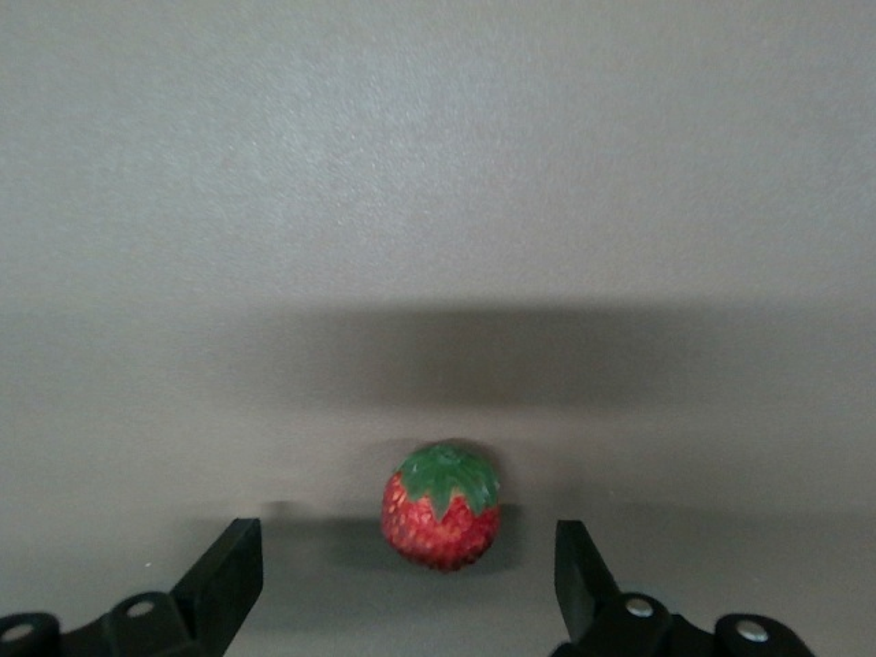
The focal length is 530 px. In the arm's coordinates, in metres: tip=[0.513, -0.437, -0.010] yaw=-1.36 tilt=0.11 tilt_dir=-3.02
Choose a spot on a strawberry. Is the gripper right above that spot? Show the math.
Strawberry: at (440, 507)
Spot straight below the gripper: (409, 534)
Gap right in the picture: about 0.010 m
Gap up in the picture: about 0.021 m
Picture right, in the arm's axes = (cos(yaw), sin(yaw)) = (cos(-1.36), sin(-1.36)) = (0.209, -0.978)
Picture up, in the arm's axes = (-sin(yaw), cos(yaw)) = (0.978, 0.209)
Move = gap right * picture right + gap up * picture up = 0.010 * (0.209, -0.978) + 0.021 * (0.978, 0.209) = (0.023, -0.005) m
New position = tip + move = (0.513, -0.437) + (0.023, -0.005) = (0.536, -0.442) m
Distance to move = sqrt(0.023^2 + (-0.005)^2) = 0.024 m
Lined up (within 0.02 m)? 0.024 >= 0.02, so no
